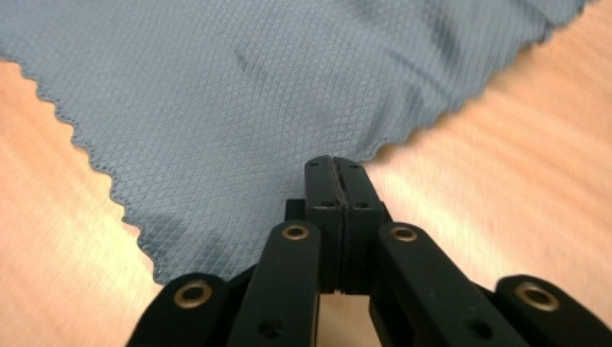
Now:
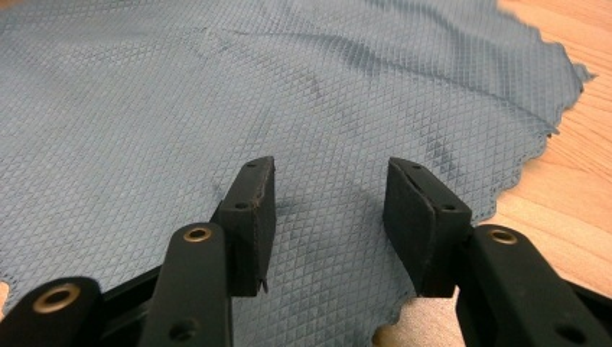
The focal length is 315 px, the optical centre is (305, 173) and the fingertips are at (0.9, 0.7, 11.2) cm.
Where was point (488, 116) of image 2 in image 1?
[495, 3]
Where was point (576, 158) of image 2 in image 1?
[565, 62]
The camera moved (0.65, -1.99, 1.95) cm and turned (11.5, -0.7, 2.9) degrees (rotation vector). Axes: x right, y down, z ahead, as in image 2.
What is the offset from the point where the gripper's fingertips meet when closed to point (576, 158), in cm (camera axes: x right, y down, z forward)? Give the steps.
Match in image 1: (565, 62)
Lens distortion: small
Corrected for the turn = (565, 62) rotated by (-11.5, 0.7, -2.9) degrees = (554, 116)
Disparity in y = 116 − 158 = -42 px
Pixels from centre = 116 − 173 = -57 px
Depth = (focal length × move down − pixels from centre × move ahead) ÷ disparity = (315 × (-1.99) − (-57) × 1.95) ÷ (-42) = (-626.85 − (-111.15)) ÷ (-42) = -515.7 ÷ (-42) = 12.3 cm
Right of the camera = (x − centre x) × depth ÷ focal length = (576 − 305) × 12.3 ÷ 315 = 10.6 cm
Down from the camera = (y − centre y) × depth ÷ focal length = (158 − 173) × 12.3 ÷ 315 = -0.6 cm
From the fingertips = (right, down, depth) − fingertips = (10.6, -0.6, 12.3) − (0.9, 0.7, 11.2) = (9.7, -1.3, 1.1) cm
Between the fingers? no
